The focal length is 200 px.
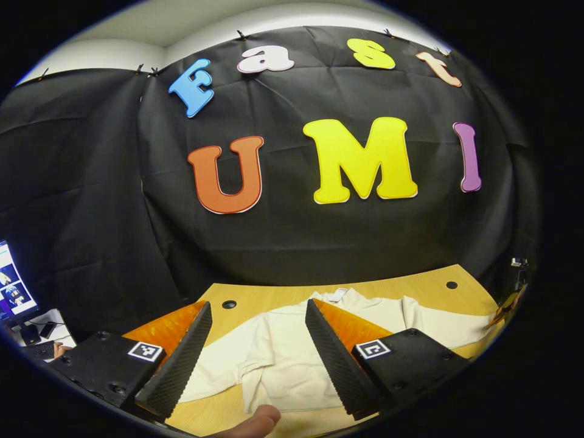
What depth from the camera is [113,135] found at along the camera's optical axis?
50.2 cm

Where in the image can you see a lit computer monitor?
(1, 283)

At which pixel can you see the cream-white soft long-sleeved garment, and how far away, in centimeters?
(287, 359), 31.8 centimeters

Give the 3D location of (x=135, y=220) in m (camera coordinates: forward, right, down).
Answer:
(0.646, -0.675, 0.004)

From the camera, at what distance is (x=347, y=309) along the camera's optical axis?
480mm

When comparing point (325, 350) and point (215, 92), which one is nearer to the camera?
point (325, 350)

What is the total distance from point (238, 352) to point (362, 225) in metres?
0.537

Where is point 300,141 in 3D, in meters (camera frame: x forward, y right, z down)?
(0.559, 0.035, -0.271)

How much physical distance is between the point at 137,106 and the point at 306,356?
1288 millimetres

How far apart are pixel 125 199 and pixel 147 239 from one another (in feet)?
0.757

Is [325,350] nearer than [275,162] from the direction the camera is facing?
Yes

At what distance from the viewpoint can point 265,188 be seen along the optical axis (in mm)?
621

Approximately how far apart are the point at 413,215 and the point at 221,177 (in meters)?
0.673

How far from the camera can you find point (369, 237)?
23.40 inches

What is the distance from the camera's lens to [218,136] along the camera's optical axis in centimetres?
61.8

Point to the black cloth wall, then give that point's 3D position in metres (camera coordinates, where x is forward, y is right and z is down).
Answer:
[115, 182], at (0.557, -0.732, -0.185)

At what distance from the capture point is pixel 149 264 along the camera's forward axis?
27.20 inches

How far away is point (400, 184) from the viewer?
524mm

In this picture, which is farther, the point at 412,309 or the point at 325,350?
the point at 412,309

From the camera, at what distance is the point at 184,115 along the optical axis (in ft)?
2.030
